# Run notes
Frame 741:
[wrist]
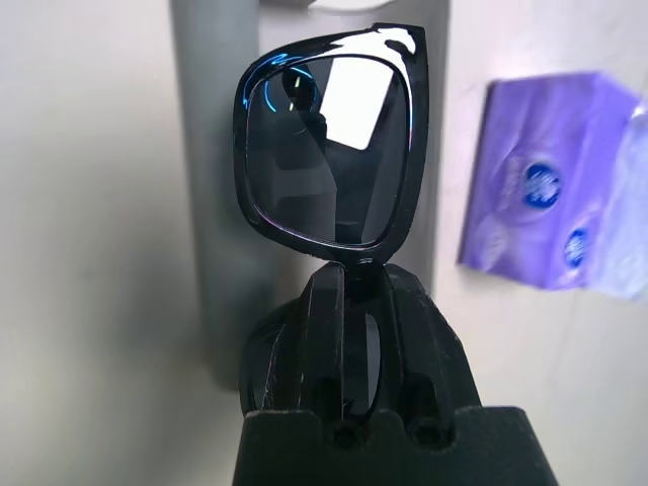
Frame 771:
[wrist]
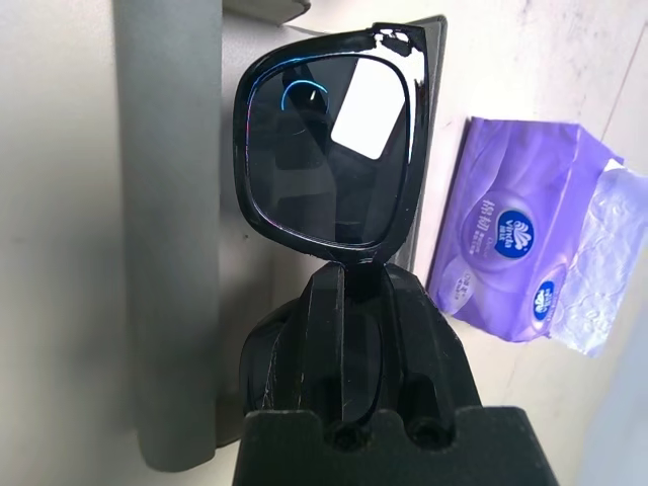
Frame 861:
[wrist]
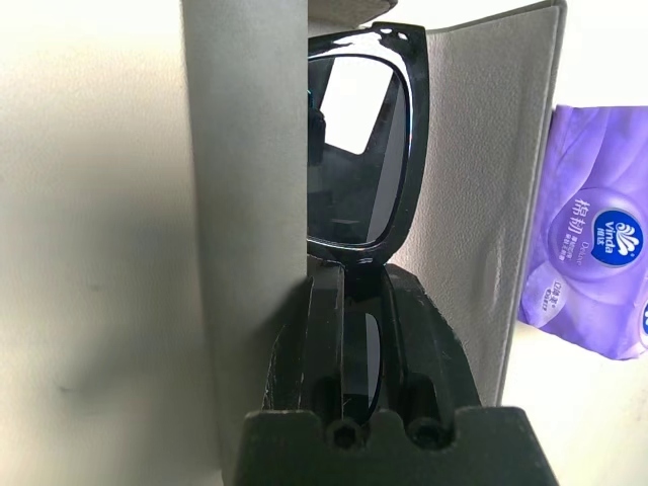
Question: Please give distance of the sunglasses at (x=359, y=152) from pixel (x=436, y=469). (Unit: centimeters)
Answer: 8.1 cm

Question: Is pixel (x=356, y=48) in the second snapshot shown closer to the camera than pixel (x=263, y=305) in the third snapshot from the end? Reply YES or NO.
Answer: YES

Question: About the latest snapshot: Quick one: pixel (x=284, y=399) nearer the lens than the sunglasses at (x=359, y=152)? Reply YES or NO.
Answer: YES

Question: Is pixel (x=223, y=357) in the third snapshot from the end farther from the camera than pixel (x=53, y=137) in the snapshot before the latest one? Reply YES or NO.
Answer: YES

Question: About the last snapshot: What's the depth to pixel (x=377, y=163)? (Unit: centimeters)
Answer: 11.3 cm

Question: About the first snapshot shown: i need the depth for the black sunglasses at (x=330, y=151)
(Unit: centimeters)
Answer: 11.0 cm

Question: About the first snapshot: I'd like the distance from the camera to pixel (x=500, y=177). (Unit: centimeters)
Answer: 23.8 cm

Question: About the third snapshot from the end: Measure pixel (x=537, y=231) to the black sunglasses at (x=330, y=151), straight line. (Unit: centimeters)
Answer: 16.6 cm

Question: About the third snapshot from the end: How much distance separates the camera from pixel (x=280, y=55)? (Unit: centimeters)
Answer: 10.1 cm

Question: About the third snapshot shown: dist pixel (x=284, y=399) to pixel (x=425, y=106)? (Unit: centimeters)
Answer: 8.4 cm

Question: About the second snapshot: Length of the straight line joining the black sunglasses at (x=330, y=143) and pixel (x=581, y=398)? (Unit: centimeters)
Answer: 79.6 cm

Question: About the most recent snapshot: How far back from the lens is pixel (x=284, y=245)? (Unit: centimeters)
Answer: 10.2 cm

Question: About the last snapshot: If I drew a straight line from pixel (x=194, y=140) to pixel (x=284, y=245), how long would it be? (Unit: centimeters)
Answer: 3.6 cm

